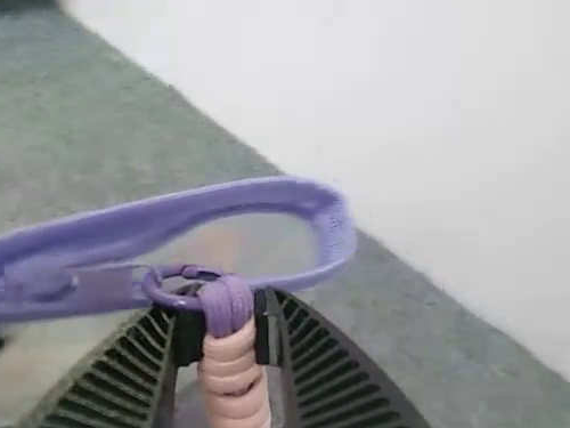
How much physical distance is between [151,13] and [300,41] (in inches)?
6.70

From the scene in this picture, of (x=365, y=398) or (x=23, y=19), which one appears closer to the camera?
(x=365, y=398)

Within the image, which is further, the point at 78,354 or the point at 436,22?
the point at 436,22

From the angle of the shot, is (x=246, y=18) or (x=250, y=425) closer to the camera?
(x=250, y=425)

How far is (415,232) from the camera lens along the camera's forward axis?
19.52 inches

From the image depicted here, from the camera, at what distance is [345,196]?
1.682 ft

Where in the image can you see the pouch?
(181, 227)

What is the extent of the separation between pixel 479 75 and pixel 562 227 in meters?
0.141

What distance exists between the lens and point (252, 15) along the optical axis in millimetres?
465

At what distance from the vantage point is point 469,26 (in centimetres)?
38.0

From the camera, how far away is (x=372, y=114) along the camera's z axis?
45.7 centimetres

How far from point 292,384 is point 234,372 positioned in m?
0.025

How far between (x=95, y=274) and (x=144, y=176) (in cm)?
33.3

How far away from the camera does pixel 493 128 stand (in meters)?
0.408

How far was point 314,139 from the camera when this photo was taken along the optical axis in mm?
498

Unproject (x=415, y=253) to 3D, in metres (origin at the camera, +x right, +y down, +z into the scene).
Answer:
(0.127, 0.039, 0.506)

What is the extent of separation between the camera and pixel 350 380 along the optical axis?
3.66 inches

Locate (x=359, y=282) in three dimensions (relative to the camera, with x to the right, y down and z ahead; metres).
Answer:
(0.065, 0.060, 0.453)
